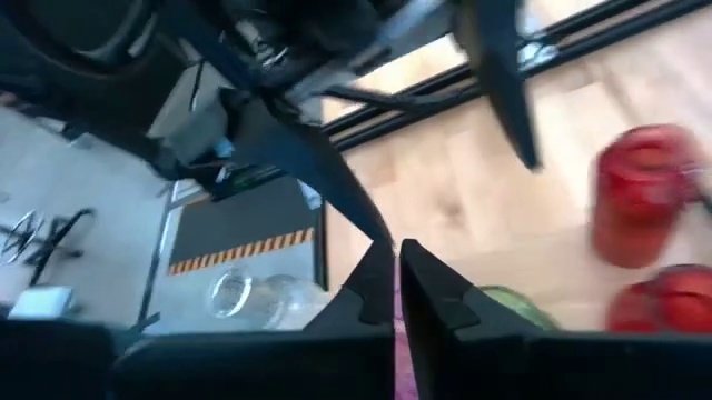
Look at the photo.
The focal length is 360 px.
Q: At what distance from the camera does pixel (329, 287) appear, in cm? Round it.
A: 58 centimeters from the camera.
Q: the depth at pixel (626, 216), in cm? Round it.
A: 22 centimeters or so.
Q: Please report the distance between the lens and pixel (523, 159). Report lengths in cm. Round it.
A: It's roughly 15 centimeters from the lens.
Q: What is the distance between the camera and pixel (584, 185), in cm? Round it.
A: 48 centimeters.
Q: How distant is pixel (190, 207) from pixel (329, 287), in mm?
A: It's about 1832 millimeters.
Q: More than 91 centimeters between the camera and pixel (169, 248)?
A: Yes.
